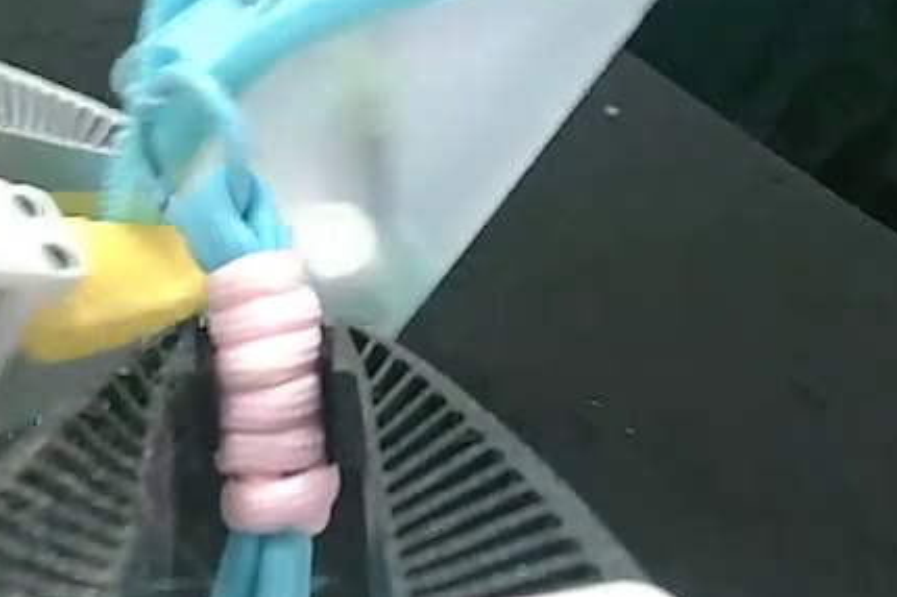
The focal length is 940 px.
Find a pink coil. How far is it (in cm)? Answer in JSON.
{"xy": [265, 316], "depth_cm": 12.3}
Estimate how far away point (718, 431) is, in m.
0.345
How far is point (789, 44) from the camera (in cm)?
71.4
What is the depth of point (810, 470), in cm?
34.0
